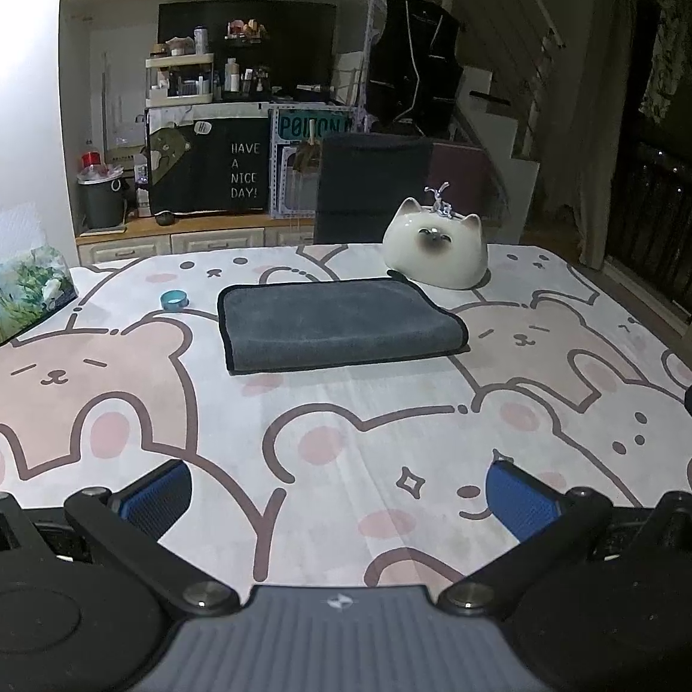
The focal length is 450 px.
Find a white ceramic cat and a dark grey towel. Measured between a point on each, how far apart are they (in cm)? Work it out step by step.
White ceramic cat: at (435, 252), depth ≈ 66.8 cm
Dark grey towel: at (336, 323), depth ≈ 57.1 cm
Difference across the image ≈ 19.4 cm
Depth difference = 66.8 − 57.1 = 9.7 cm
Distance = √(difference across the image² + depth difference²) = √(19.4² + 9.7²) = 21.7 cm
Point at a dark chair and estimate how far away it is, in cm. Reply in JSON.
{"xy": [373, 186], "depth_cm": 135.8}
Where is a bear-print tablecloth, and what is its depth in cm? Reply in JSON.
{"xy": [112, 402], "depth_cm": 43.5}
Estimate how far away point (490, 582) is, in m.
0.063
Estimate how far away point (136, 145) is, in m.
2.134
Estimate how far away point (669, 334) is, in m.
2.196
